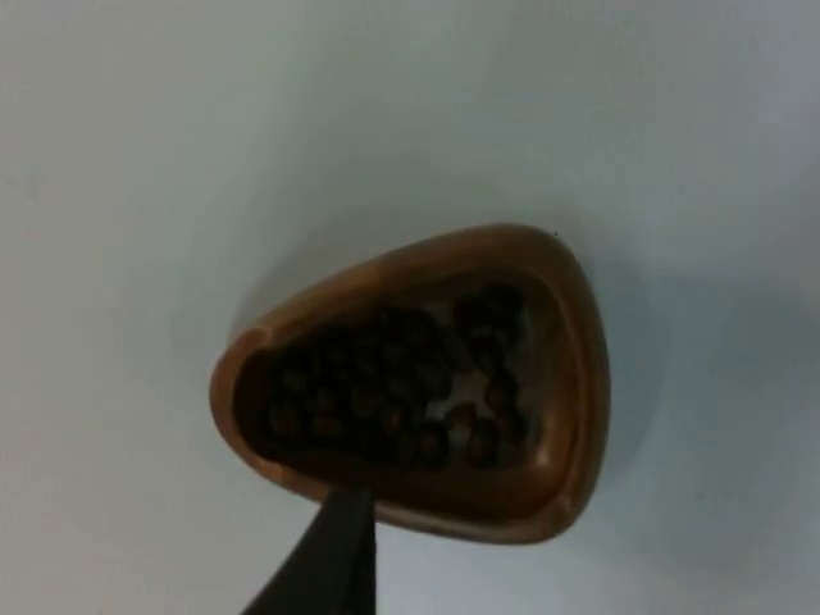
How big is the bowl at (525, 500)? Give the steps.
Actual size: about 9.1 cm
Edge pixels: (210, 383), (607, 383)
Apparent size = 607 - 210 = 397 px
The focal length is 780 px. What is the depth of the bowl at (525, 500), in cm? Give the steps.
Distance = focal length * actual size / apparent size = 780 * 9.1 / 397 = 17.9 cm
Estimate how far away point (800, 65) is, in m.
0.19
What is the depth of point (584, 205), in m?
0.19
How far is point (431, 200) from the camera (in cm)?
19.5
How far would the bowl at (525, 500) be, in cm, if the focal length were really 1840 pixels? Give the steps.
Distance = focal length * actual size / apparent size = 1840 * 9.1 / 397 = 42.2 cm
